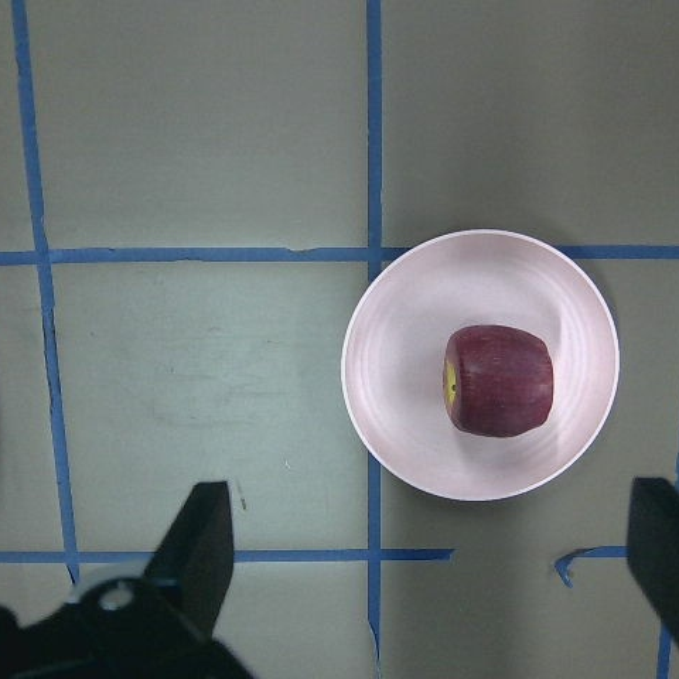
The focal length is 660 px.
Looking at the picture, what's the actual width of the apple @ (x=497, y=375) in millimeters? Number only.
Answer:
73
Determine the physical width of the plate @ (x=480, y=276). (Unit: millimeters) Number only.
Answer:
197
The apple @ (x=497, y=375) or the plate @ (x=480, y=276): which one is farther away from the camera?
Answer:
plate
